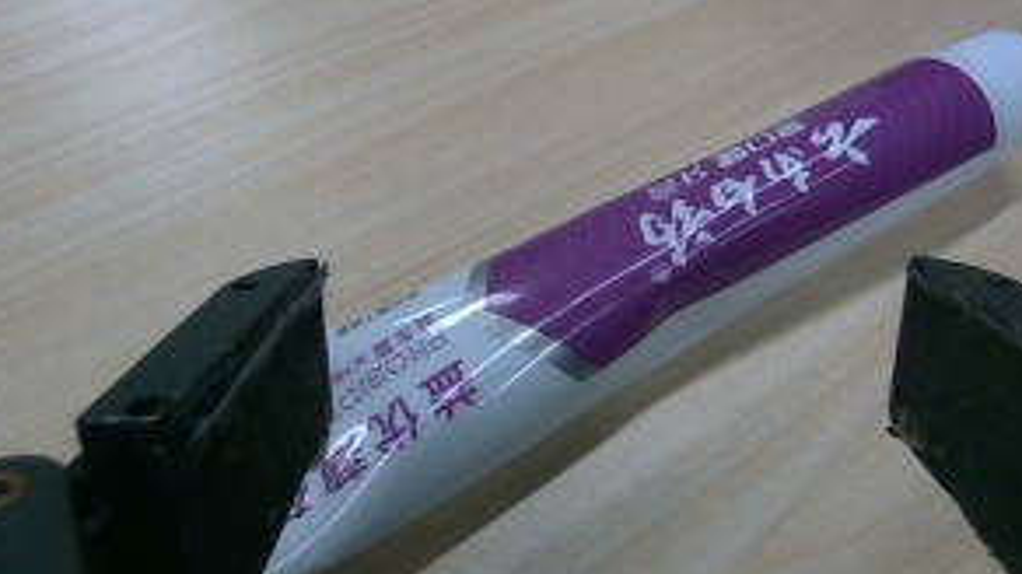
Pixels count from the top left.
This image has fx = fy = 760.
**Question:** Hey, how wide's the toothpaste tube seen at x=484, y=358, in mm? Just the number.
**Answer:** 32

